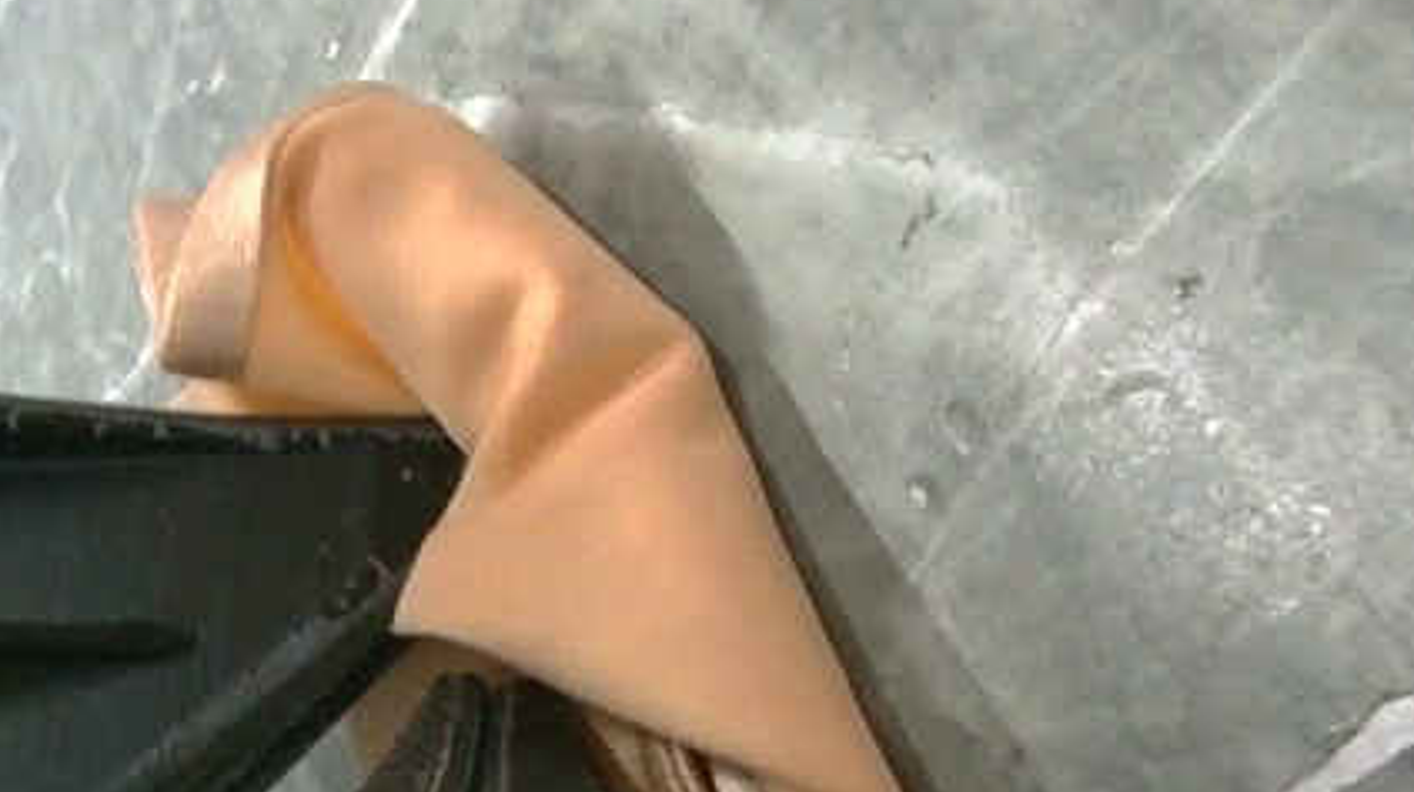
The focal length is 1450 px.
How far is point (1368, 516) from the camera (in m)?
0.09
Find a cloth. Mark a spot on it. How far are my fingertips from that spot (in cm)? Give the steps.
Where the fingertips would meet: at (498, 710), depth ≈ 14.9 cm
Cloth: at (376, 282), depth ≈ 14.6 cm
Ahead = object depth − fingertip depth = 14.6 − 14.9 = -0.3 cm
Right of the fingertips ≈ -1.2 cm
Down from the fingertips ≈ -4.3 cm
Distance = √(ahead² + right² + down²) = √((-0.3)² + (-1.2)² + (-4.3)²) = 4.5 cm
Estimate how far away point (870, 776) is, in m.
0.11
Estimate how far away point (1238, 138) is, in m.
0.09
